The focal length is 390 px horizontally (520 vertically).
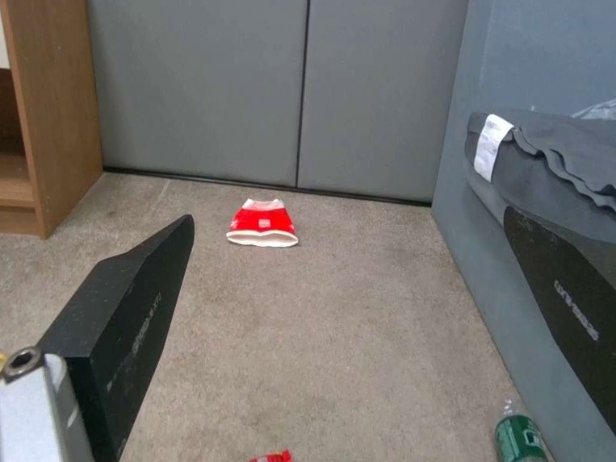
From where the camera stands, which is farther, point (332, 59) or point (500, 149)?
point (332, 59)

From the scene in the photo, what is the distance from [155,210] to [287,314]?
0.425 meters

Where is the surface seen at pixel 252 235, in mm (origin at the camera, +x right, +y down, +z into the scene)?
(-123, 8, 873)

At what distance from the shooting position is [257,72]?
38.61 inches

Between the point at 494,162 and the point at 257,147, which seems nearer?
the point at 494,162

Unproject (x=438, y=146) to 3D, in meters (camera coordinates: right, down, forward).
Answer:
(0.350, -0.171, 1.040)

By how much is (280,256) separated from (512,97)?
1.849ft

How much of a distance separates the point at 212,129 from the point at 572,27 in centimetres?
84.2

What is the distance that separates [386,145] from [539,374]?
591 mm

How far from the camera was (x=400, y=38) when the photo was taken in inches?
37.15

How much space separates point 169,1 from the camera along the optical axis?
92.0 cm

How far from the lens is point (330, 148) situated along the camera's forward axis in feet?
3.450

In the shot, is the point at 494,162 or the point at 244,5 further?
the point at 244,5

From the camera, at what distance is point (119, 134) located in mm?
1042

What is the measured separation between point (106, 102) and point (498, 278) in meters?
0.970

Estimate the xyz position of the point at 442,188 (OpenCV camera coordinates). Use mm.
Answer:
(349, -84, 1008)

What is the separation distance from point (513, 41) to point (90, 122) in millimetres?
992

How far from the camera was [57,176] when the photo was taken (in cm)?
84.7

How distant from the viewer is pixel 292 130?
3.396ft

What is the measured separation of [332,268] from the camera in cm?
83.6

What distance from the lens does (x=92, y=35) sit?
37.31 inches
